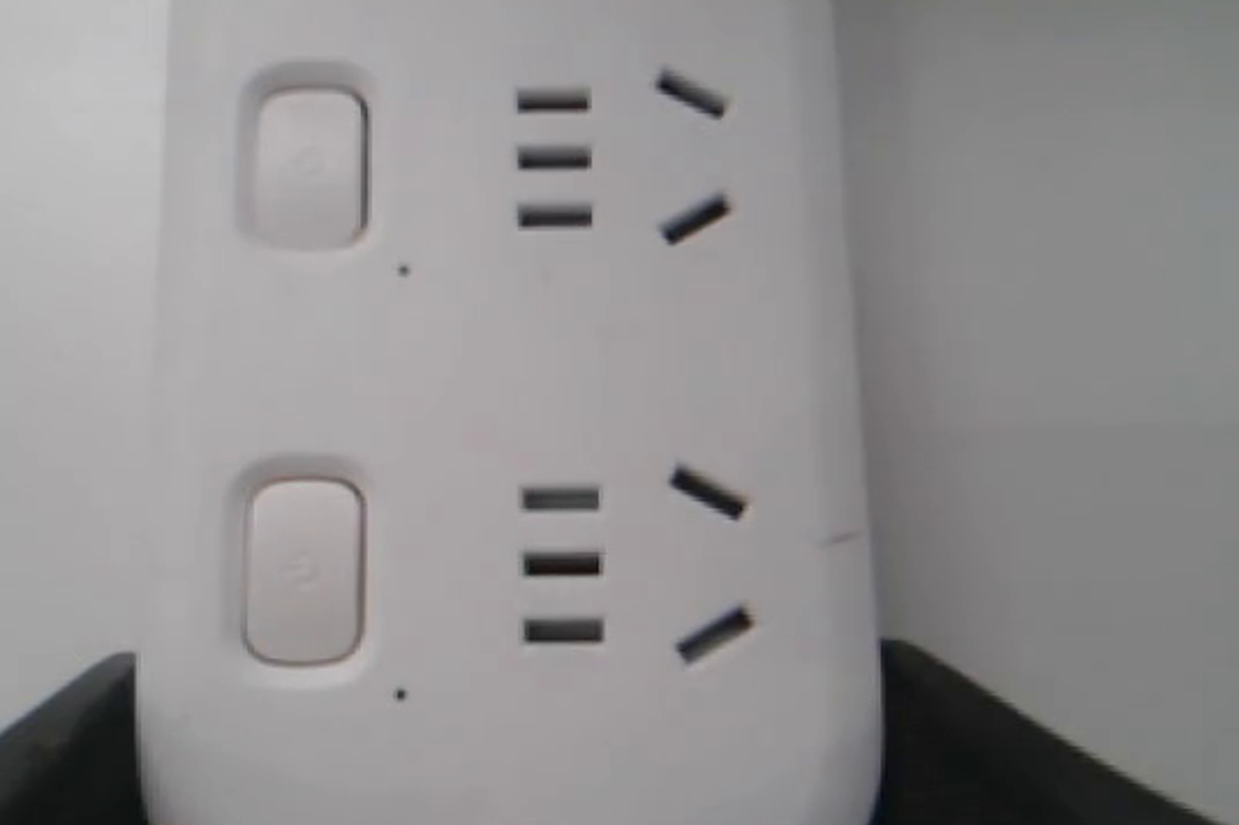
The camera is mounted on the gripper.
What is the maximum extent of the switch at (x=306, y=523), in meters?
Around 0.018 m.

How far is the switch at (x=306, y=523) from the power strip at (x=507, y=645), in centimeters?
Around 2.3 cm.

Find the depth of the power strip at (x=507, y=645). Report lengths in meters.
Around 0.106 m.

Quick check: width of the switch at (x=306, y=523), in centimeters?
Around 1.1 cm.

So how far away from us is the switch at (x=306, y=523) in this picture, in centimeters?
Around 11.0 cm.

